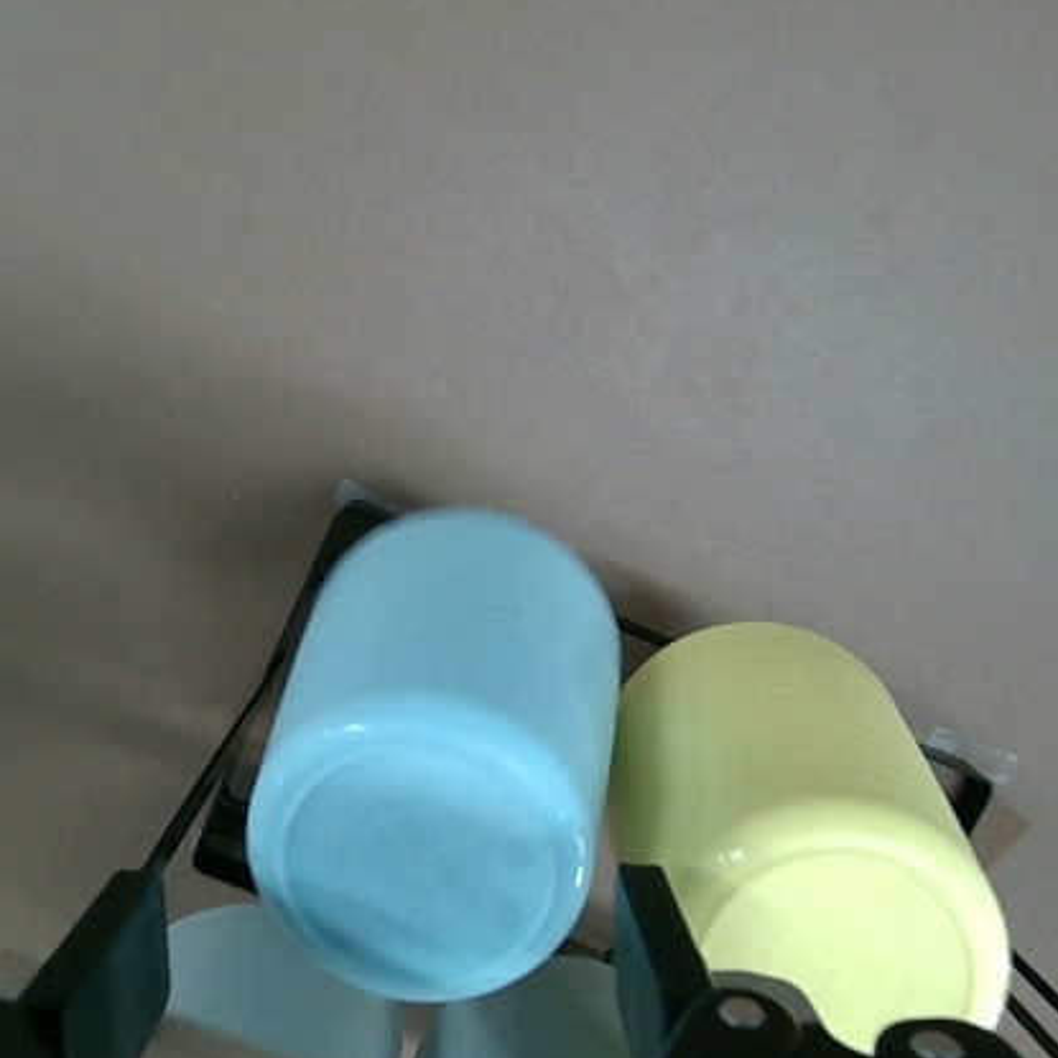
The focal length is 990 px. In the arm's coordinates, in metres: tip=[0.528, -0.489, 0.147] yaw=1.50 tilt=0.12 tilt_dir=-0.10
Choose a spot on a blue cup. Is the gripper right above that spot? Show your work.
Blue cup: at (439, 750)
Where the gripper would land: (393, 893)
Gap right in the image ≈ 0.009 m
Gap up in the image ≈ 0.027 m
Image right, in the arm's axes = (cos(yaw), sin(yaw)) = (cos(1.50), sin(1.50)) = (0.071, 0.997)
Image up, in the arm's axes = (-sin(yaw), cos(yaw)) = (-0.997, 0.071)
Move = gap right · image right + gap up · image up = 0.009 · (0.071, 0.997) + 0.027 · (-0.997, 0.071) = (-0.026, 0.011) m
Goal = tip + move = (0.528, -0.489) + (-0.026, 0.011) = (0.502, -0.478) m
Distance to move = √((-0.026)² + 0.011²) = 0.028 m
Lined up (within 0.02 m)? 0.028 ≥ 0.02, so no
